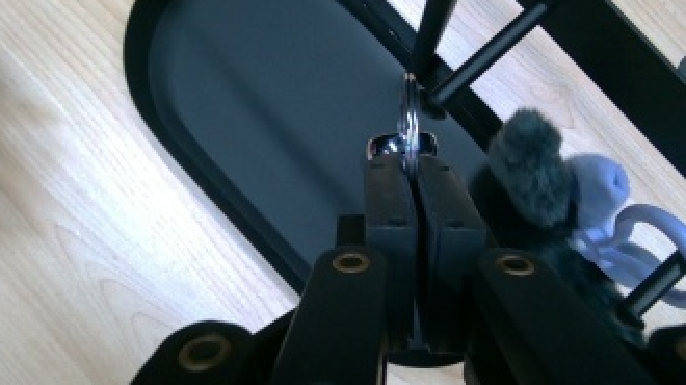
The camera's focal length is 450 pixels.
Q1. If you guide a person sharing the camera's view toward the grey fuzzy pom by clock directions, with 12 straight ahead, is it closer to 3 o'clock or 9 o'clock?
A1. 3 o'clock

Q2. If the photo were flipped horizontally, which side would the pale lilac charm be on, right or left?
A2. left

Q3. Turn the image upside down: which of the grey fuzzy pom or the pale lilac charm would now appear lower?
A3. the grey fuzzy pom

